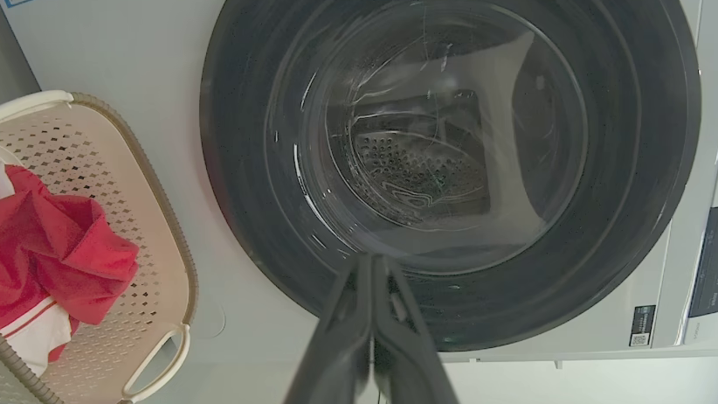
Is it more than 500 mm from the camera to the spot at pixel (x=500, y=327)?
nope
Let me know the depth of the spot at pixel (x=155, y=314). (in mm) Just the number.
454
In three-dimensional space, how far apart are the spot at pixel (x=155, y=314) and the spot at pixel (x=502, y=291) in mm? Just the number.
355
